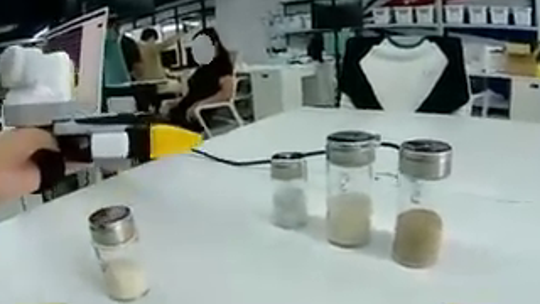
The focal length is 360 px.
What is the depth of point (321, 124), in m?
1.01
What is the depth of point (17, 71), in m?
0.25
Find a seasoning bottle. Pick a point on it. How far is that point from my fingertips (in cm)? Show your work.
Where the fingertips would meet: at (282, 298), depth ≈ 12.8 cm
Seasoning bottle: at (350, 149), depth ≈ 35.4 cm
Ahead = object depth - fingertip depth = 35.4 - 12.8 = 22.6 cm
Right of the fingertips ≈ 8.8 cm
Down from the fingertips ≈ -5.9 cm
Distance = √(ahead² + right² + down²) = √(22.6² + 8.8² + (-5.9)²) = 25.0 cm
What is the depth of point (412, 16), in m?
4.44
